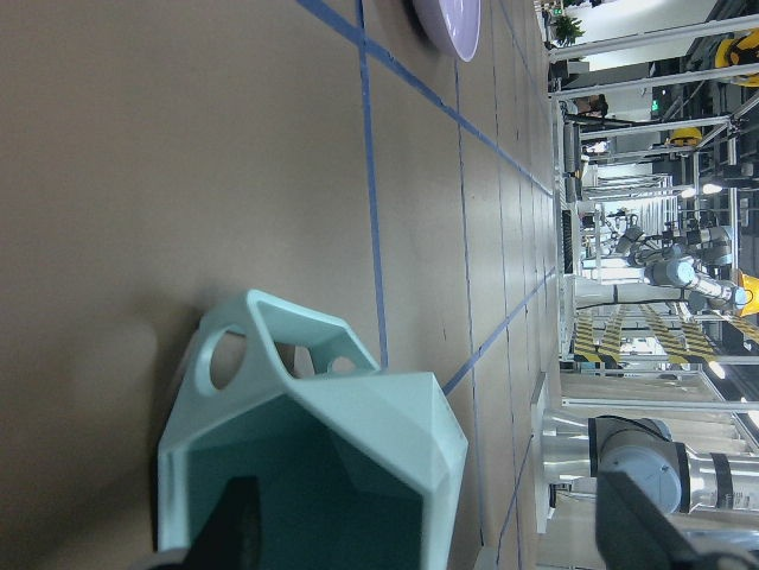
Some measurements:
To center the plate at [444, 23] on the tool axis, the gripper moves 1.1 inches to the right and 8.4 inches up.
